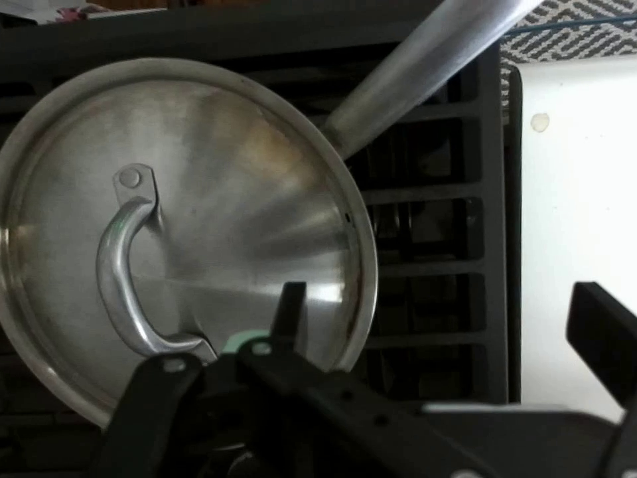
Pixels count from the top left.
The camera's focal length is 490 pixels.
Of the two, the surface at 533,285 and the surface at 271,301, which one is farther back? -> surface at 533,285
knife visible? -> No.
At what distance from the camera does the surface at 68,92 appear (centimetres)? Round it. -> 23
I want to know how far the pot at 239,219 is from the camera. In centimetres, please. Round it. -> 23
